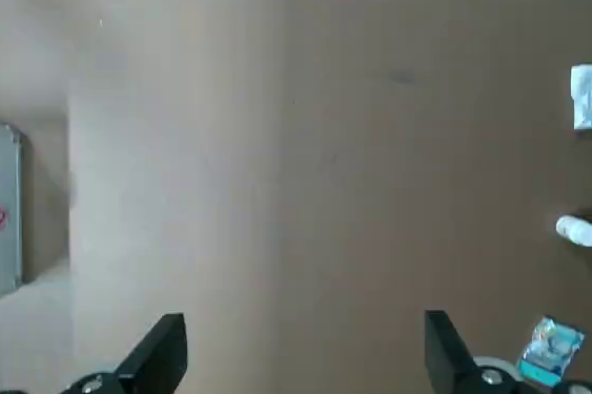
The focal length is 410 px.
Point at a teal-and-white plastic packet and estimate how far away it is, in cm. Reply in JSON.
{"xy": [551, 350], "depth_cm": 62.8}
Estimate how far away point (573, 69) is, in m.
0.583
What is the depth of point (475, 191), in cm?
60.5
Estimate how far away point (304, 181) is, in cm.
60.6
